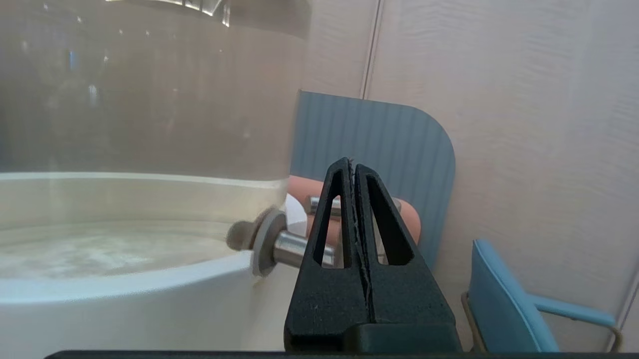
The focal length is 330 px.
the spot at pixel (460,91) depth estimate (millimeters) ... 1068
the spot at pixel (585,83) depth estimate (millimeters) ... 947
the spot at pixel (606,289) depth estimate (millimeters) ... 1001
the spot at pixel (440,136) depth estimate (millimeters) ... 1076
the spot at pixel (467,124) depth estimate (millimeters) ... 1075
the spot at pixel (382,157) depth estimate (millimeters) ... 1142
